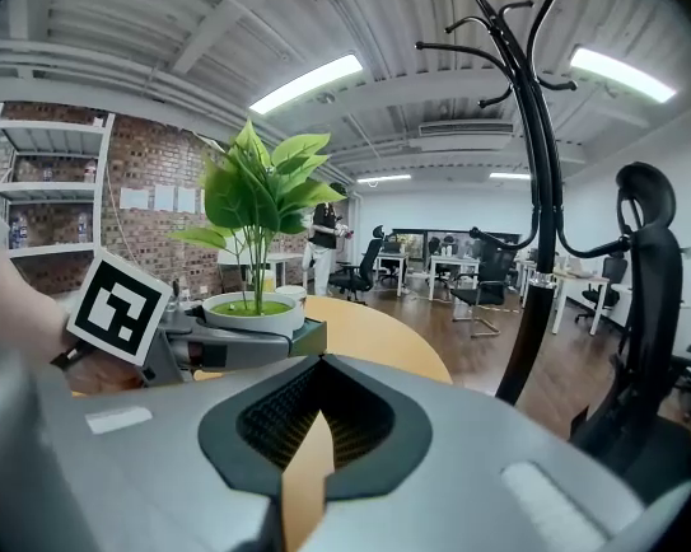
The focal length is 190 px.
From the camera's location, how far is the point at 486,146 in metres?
2.398

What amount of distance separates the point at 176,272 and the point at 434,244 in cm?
493.6

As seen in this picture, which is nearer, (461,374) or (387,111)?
(461,374)

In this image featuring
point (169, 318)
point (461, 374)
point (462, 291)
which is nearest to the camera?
point (169, 318)

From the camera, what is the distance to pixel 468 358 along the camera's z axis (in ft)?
5.410

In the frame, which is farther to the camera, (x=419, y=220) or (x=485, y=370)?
(x=419, y=220)

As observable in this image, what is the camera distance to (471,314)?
104.80 inches

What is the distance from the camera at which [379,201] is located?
16.241ft

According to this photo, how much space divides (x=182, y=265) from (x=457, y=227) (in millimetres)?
5415

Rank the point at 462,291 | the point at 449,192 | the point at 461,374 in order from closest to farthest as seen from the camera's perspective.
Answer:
the point at 461,374
the point at 462,291
the point at 449,192

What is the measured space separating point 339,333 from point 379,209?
16.205 ft

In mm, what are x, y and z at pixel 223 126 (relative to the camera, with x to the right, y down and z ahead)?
(-1594, -1993, 1857)

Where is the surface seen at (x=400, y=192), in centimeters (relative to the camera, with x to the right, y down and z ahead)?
(144.0, -212.0, 469.6)

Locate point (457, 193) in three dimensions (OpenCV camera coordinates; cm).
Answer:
(272.9, -191.5, 415.7)

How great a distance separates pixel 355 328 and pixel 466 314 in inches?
106.56

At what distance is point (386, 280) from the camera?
477.6 centimetres

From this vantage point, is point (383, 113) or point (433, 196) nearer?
point (383, 113)

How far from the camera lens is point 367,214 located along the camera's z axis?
5161 millimetres

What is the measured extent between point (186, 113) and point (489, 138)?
13.203ft

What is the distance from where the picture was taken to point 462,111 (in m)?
2.025

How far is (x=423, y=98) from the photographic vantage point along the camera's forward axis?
160.8 centimetres

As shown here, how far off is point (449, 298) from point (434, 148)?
2658 mm

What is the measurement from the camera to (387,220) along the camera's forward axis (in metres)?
5.019
